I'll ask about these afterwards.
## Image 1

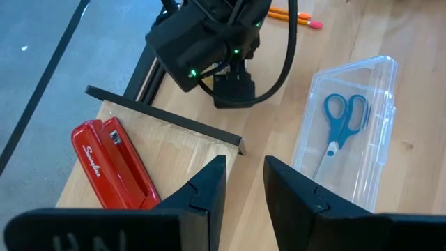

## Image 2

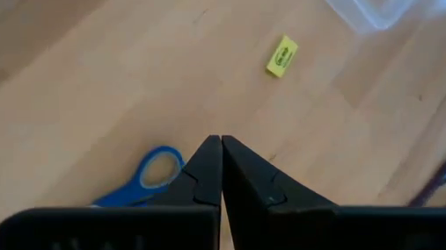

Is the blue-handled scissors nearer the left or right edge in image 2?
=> Left.
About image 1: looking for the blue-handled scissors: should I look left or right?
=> Right.
